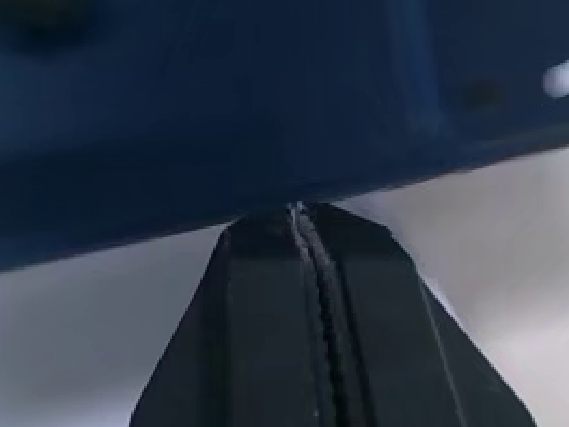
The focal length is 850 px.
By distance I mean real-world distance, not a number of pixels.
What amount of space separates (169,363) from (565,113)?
0.09 m

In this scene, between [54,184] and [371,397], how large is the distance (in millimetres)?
51

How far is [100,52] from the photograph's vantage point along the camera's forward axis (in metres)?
0.10

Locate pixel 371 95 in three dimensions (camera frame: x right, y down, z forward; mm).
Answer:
(12, -16, 119)

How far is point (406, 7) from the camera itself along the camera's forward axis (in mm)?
123

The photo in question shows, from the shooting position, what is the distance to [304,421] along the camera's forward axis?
0.06 metres

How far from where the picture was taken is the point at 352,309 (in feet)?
0.24

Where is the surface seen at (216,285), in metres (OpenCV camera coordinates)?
(-0.006, 0.006, 0.074)

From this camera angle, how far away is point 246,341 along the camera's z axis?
6.8 cm

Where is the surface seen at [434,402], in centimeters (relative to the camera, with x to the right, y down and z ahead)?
(1.1, 1.4, 6.6)

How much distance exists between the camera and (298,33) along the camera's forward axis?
0.12 meters

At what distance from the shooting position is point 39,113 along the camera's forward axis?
0.10 m

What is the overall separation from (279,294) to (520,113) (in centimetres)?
7.0

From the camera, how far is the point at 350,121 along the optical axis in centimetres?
11.7

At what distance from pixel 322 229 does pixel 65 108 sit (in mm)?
37

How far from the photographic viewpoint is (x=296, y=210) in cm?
8.8
